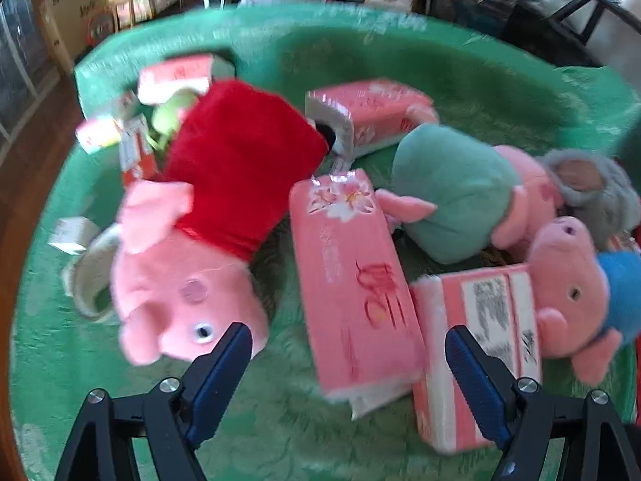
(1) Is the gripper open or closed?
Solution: It is open.
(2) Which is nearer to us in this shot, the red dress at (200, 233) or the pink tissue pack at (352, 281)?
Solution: pink tissue pack
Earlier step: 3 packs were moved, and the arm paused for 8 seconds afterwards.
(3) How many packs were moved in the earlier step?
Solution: In the earlier step, 3 packs were moved.
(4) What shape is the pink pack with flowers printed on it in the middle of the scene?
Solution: It is a rectangular block, longer than it is wide.
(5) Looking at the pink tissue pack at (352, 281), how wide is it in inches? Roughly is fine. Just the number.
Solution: 2
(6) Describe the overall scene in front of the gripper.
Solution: Several pink plush pigs in colourful clothes lie among pink packs on a surface covered with a shiny green cloth. A few smaller boxes and a white ring-shaped item sit on the left, and two dark gripper fingers reach in from the bottom.
